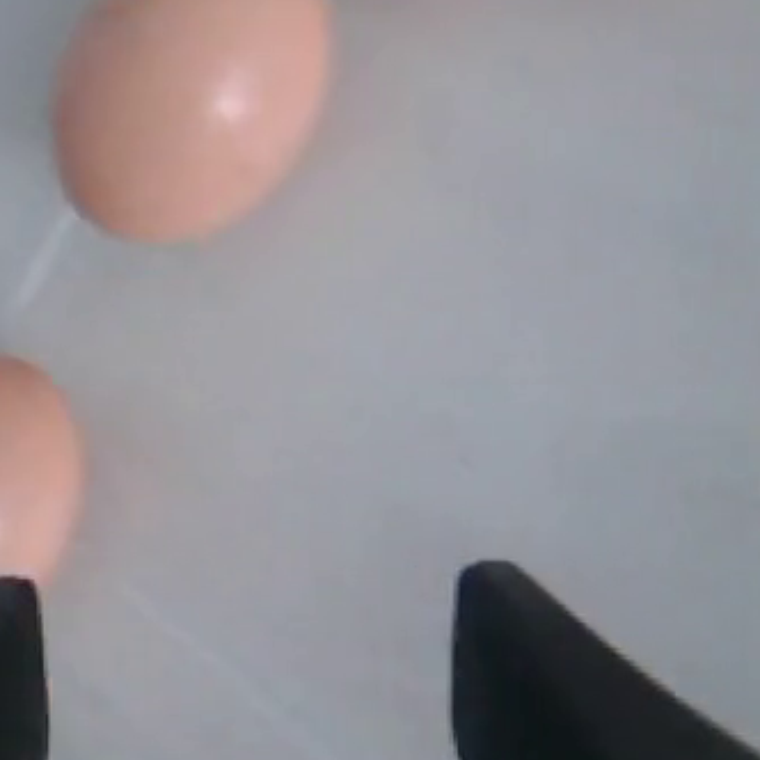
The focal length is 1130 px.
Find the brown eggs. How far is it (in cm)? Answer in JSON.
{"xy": [193, 85], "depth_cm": 18.4}
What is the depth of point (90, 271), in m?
0.24
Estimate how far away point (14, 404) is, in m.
0.20
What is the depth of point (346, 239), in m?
0.22
